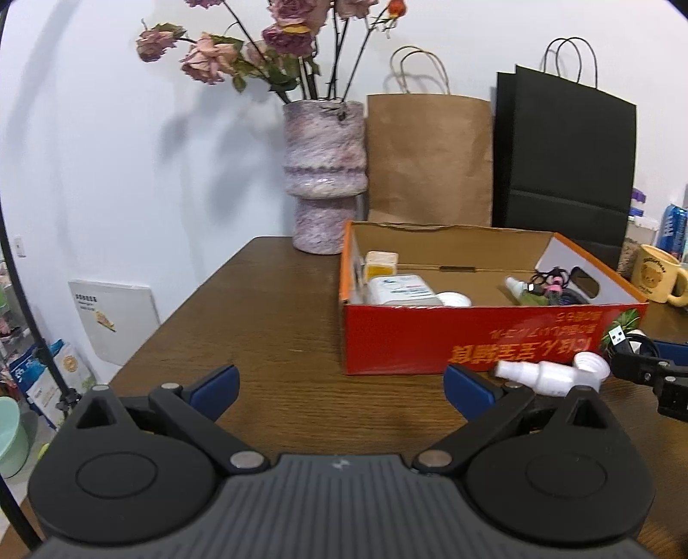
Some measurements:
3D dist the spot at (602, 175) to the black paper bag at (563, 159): 8 centimetres
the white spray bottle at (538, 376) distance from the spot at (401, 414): 12 centimetres
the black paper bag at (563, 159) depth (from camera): 38 centimetres
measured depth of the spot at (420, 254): 45 centimetres
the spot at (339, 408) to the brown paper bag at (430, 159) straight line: 40 centimetres
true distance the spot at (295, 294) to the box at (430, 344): 20 centimetres
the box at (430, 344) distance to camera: 24 centimetres
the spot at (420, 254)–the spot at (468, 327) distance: 23 centimetres
